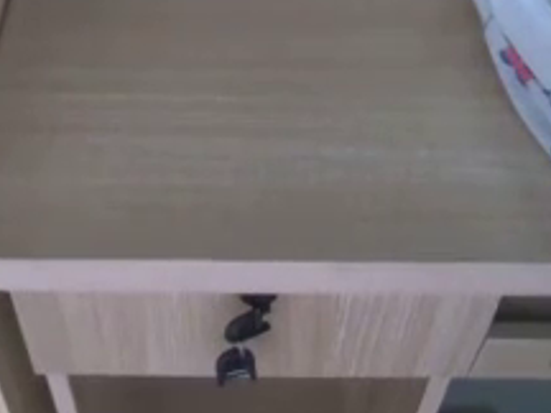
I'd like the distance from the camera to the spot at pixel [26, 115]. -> 50.0 cm
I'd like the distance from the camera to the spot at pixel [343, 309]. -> 49.7 cm
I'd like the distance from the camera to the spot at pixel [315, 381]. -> 101.8 cm
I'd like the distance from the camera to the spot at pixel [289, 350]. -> 52.7 cm
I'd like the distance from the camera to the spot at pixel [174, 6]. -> 57.6 cm
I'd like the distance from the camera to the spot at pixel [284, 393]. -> 100.6 cm
